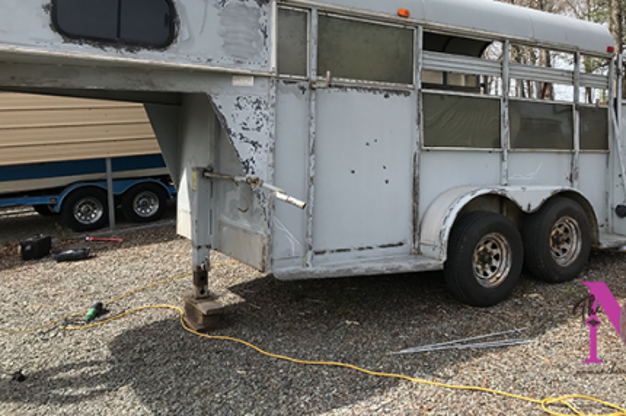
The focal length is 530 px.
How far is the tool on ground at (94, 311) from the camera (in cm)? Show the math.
Edges: (85, 320), (105, 308)
Actual size ~ 21.3 cm
Apparent size = sqrt((105 - 85)**2 + (320 - 308)**2) = 23 px
Depth = focal length * actual size / apparent size = 530 * 21.3 / 23 = 490.8 cm
